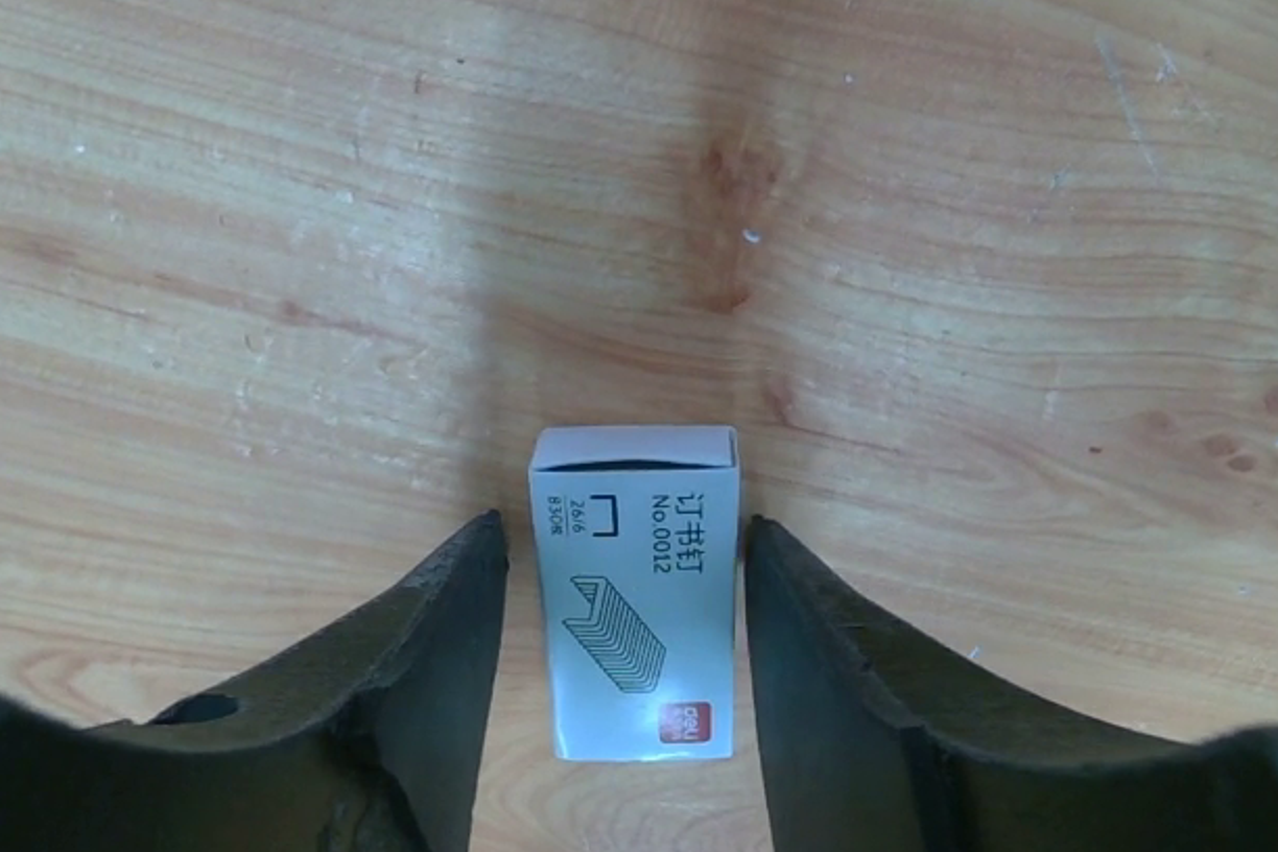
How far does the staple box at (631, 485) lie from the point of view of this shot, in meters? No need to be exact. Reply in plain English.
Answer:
From where the picture was taken, the staple box at (631, 485) is about 0.13 m away.
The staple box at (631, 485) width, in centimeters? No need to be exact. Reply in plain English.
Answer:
The width across the staple box at (631, 485) works out to 3 cm.
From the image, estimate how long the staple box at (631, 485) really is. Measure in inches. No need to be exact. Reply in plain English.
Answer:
The longest measurement of the staple box at (631, 485) is around 2 in.
